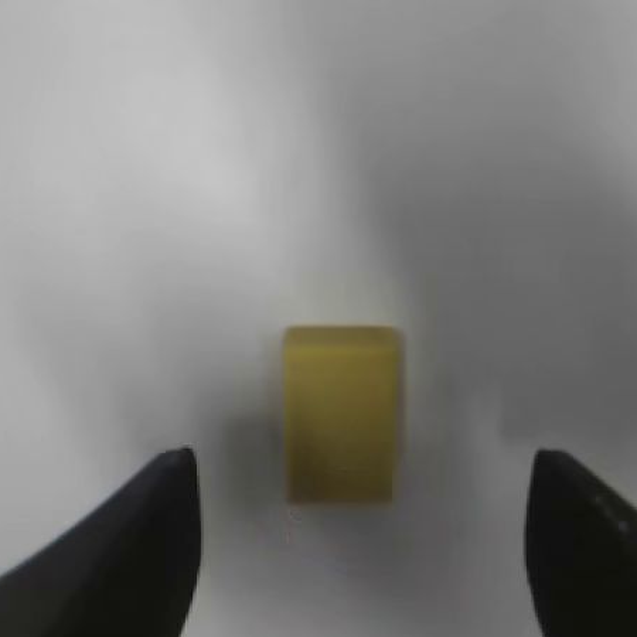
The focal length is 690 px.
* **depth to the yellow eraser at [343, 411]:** 13 centimeters.
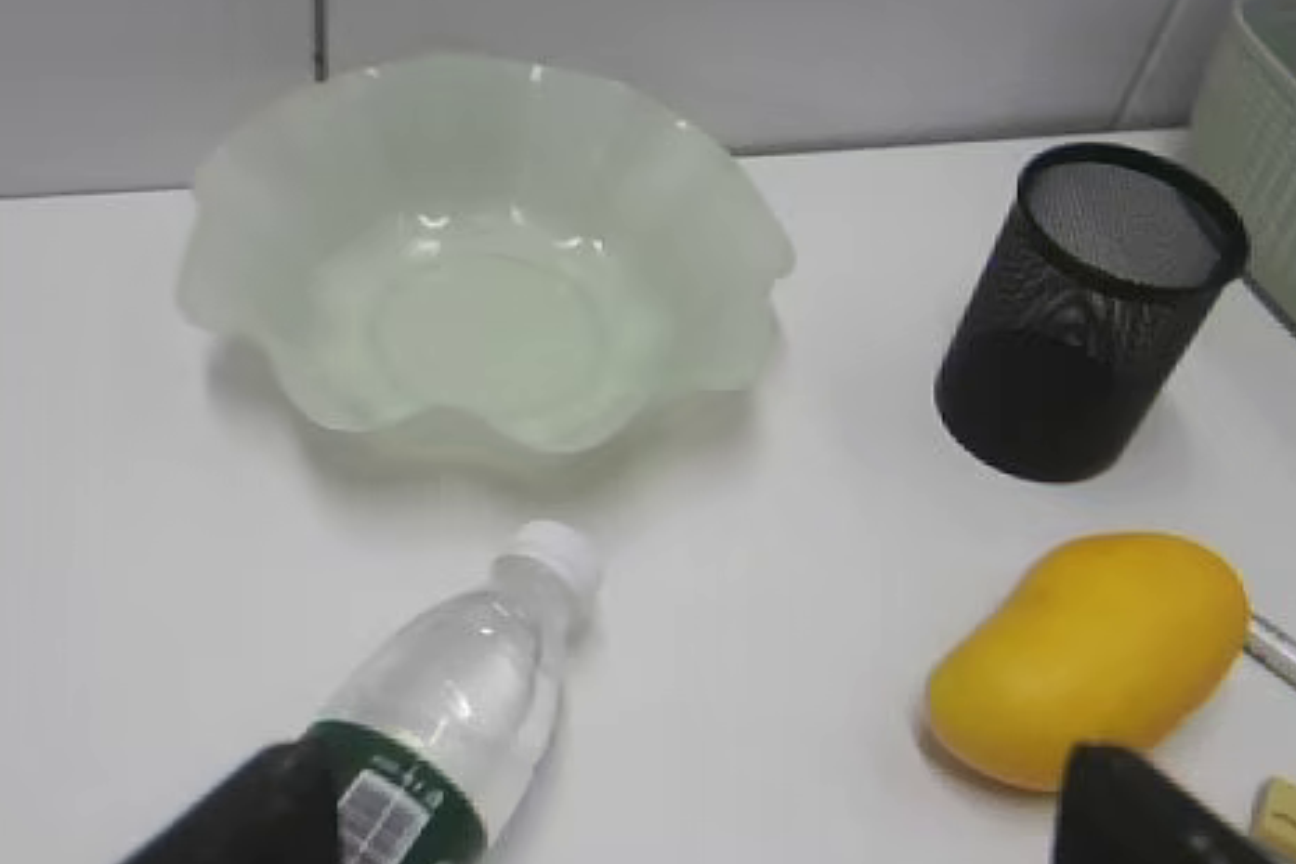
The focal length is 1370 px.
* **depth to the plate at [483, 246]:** 56 centimeters.
